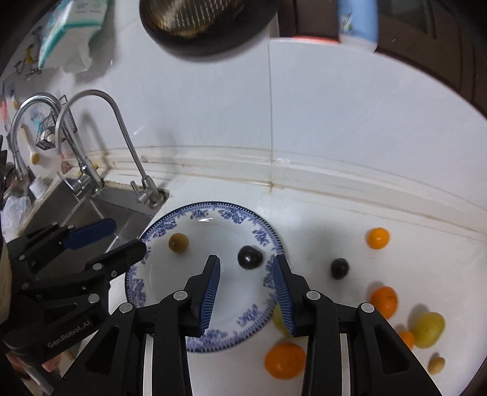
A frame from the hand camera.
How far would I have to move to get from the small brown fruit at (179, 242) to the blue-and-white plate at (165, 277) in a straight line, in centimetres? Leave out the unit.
5.1
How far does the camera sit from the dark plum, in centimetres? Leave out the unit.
21.2
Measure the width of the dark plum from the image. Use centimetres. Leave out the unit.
3.0
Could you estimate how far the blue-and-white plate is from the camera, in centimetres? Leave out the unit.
22.2
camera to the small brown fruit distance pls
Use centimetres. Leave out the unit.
23.5
